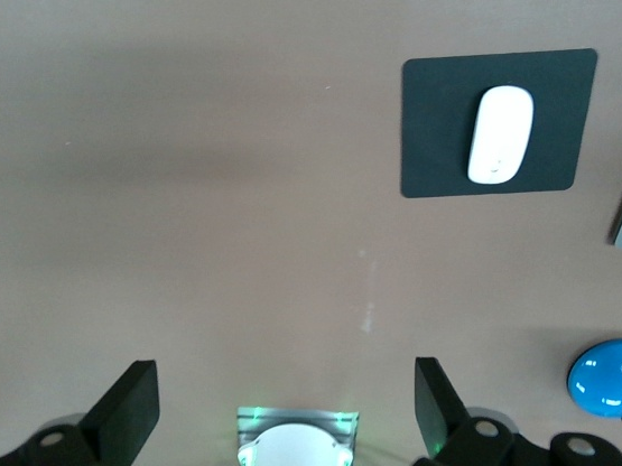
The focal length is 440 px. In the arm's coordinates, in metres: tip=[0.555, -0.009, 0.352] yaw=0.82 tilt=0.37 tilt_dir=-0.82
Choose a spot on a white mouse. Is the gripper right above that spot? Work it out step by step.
White mouse: pixel (503, 127)
Where the gripper would land: (313, 116)
Offset right in the image ≈ 0.207 m
Offset up in the image ≈ -0.009 m
Image right, in the arm's axes = (cos(yaw), sin(yaw)) = (cos(0.82), sin(0.82)) = (0.682, 0.731)
Image up, in the arm's axes = (-sin(yaw), cos(yaw)) = (-0.731, 0.682)
Move = offset right × image right + offset up × image up = 0.207 × (0.682, 0.731) + (-0.009) × (-0.731, 0.682) = (0.148, 0.145) m
Goal = tip + move = (0.555, -0.009) + (0.148, 0.145) = (0.703, 0.136) m
Distance to move = √(0.148² + 0.145²) = 0.207 m
Lined up (within 0.02 m)? 0.207 ≥ 0.02, so no
